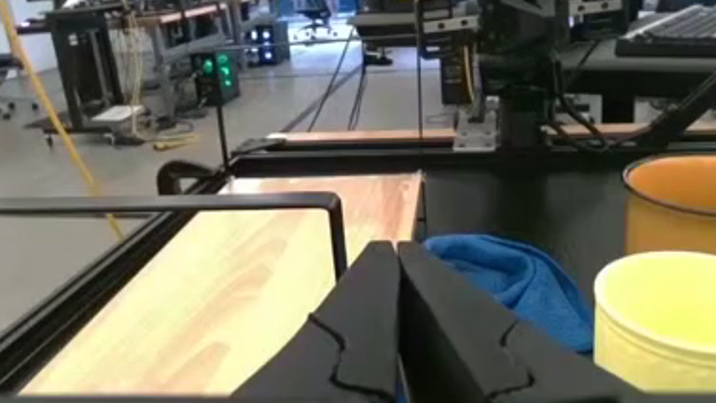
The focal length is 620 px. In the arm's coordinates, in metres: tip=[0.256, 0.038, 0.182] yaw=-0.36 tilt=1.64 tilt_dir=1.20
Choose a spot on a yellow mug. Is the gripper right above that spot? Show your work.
Yellow mug: pixel (707, 318)
Spot straight below the gripper: below the image
Offset right in the image ≈ 0.160 m
Offset up in the image ≈ 0.167 m
Image right, in the arm's axes = (cos(yaw), sin(yaw)) = (cos(-0.36), sin(-0.36)) = (0.936, -0.352)
Image up, in the arm's axes = (-sin(yaw), cos(yaw)) = (0.352, 0.936)
Move = offset right × image right + offset up × image up = 0.160 × (0.936, -0.352) + 0.167 × (0.352, 0.936) = (0.209, 0.100) m
New position = tip + move = (0.256, 0.038) + (0.209, 0.100) = (0.465, 0.138) m
Length of the move = √(0.209² + 0.100²) = 0.232 m
Lined up (within 0.02 m)? 0.232 ≥ 0.02, so no
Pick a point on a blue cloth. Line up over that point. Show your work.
Blue cloth: pixel (506, 265)
Spot straight below the gripper: below the image
Offset right in the image ≈ 0.100 m
Offset up in the image ≈ 0.317 m
Image right, in the arm's axes = (cos(yaw), sin(yaw)) = (cos(-0.36), sin(-0.36)) = (0.936, -0.352)
Image up, in the arm's axes = (-sin(yaw), cos(yaw)) = (0.352, 0.936)
Move = offset right × image right + offset up × image up = 0.100 × (0.936, -0.352) + 0.317 × (0.352, 0.936) = (0.205, 0.262) m
New position = tip + move = (0.256, 0.038) + (0.205, 0.262) = (0.461, 0.300) m
Length of the move = √(0.205² + 0.262²) = 0.333 m
Lined up to begin with (within 0.02 m)? 0.333 ≥ 0.02, so no
